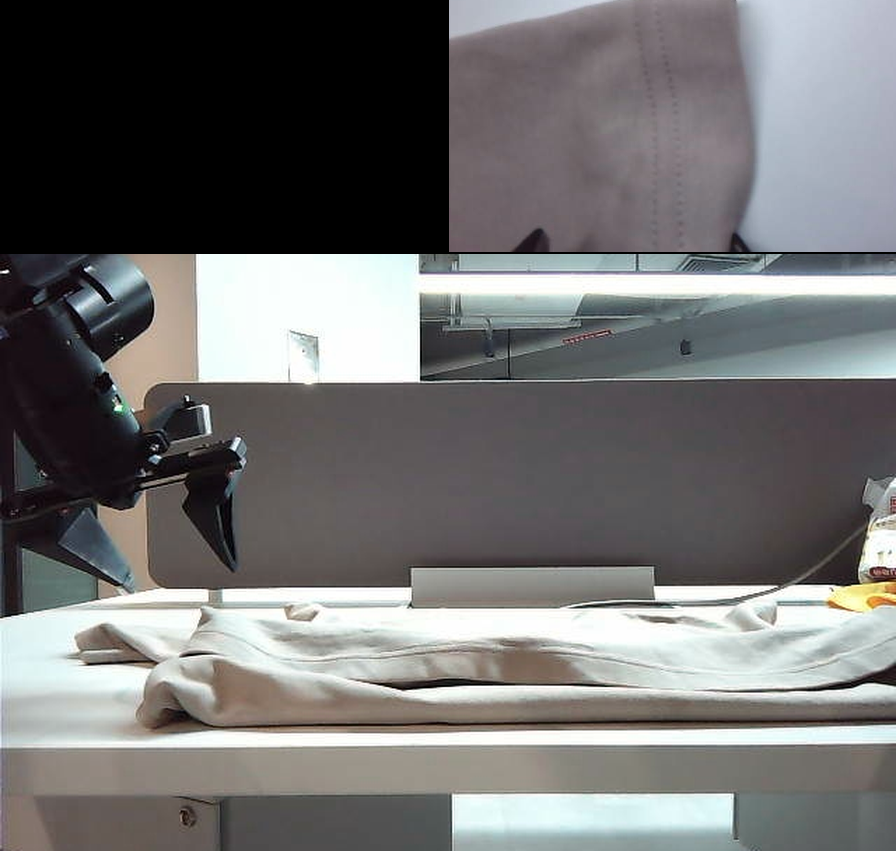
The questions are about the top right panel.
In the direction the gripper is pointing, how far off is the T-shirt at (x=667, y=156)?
roughly 16 mm
